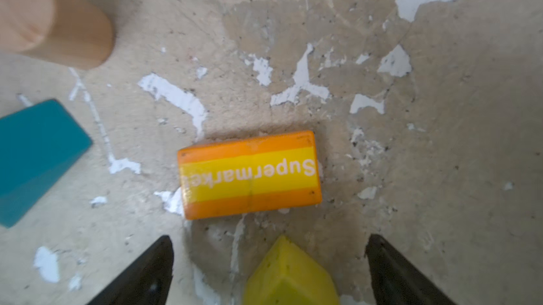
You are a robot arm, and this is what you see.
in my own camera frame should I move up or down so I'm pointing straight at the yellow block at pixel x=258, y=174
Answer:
up
